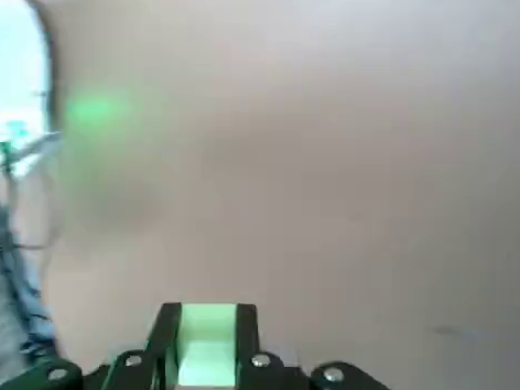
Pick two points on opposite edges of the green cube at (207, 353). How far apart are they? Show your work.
Real size ≈ 2.6 cm
Opposite edges: (207, 304), (207, 387)
Size in pixels = 387 - 304 = 83 px
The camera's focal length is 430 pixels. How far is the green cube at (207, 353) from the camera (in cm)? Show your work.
Distance = focal length × real size / size in pixels = 430 × 2.6 / 83 = 13.5 cm
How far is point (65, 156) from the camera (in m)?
0.499
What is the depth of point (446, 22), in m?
0.223
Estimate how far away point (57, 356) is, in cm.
65.4
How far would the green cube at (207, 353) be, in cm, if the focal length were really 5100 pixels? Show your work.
Distance = focal length × real size / size in pixels = 5100 × 2.6 / 83 = 159.8 cm
